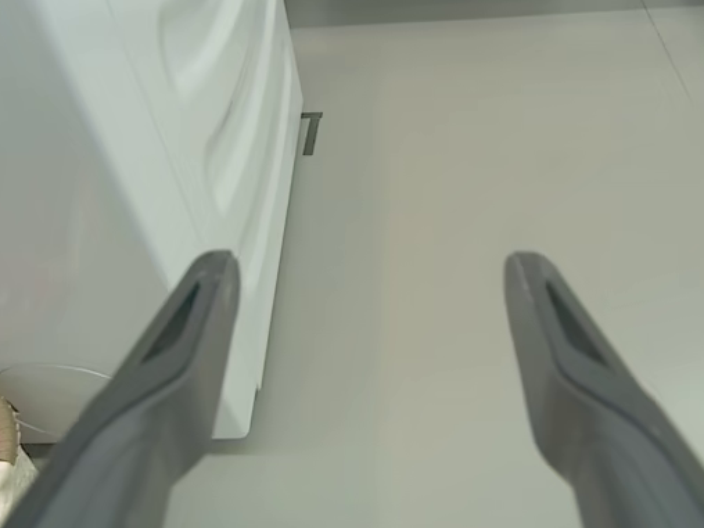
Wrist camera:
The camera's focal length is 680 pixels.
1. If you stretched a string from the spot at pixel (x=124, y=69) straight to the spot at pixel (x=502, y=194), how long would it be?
Best guess: 47.3 centimeters.
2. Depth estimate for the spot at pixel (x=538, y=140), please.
That's 77.3 centimeters.
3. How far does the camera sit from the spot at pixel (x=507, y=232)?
Depth: 67.9 centimeters.
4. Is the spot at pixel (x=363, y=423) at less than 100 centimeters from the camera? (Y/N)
Y.
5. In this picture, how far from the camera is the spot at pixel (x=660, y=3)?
Roughly 94.9 centimeters.
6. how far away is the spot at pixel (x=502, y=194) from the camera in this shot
71.8 centimeters.
